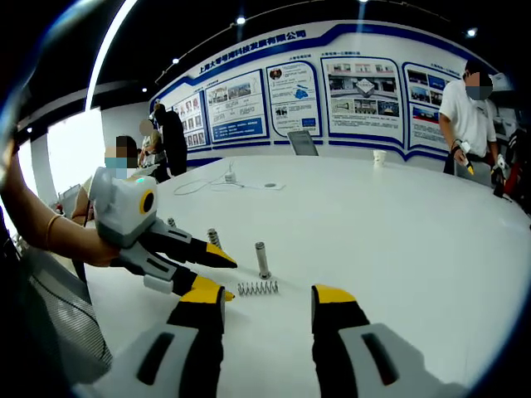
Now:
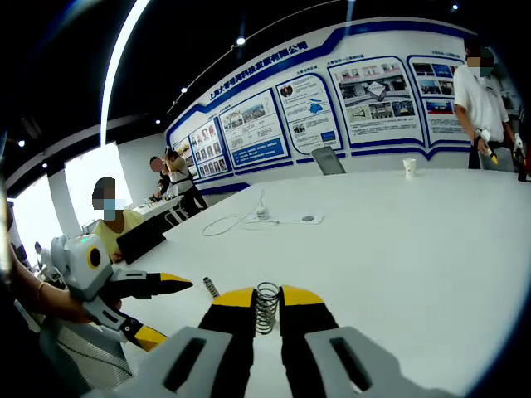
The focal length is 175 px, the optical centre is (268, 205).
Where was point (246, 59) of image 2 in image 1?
[242, 38]
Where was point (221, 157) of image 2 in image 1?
[201, 130]
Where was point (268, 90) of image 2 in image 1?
[258, 71]
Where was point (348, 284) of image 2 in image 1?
[295, 235]
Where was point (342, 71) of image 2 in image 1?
[334, 64]
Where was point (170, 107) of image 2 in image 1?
[159, 76]
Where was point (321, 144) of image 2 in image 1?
[300, 129]
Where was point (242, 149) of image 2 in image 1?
[223, 125]
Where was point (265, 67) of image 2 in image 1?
[260, 48]
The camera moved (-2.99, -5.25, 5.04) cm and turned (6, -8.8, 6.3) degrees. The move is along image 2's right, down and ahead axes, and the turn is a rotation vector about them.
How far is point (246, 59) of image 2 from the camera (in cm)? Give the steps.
In image 1: (242, 38)
Lens distortion: too large to triangulate
Depth by eye ≈ 200.3 cm
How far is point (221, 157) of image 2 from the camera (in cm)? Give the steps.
In image 1: (201, 130)
Lens distortion: too large to triangulate
Depth by eye ≈ 315.4 cm
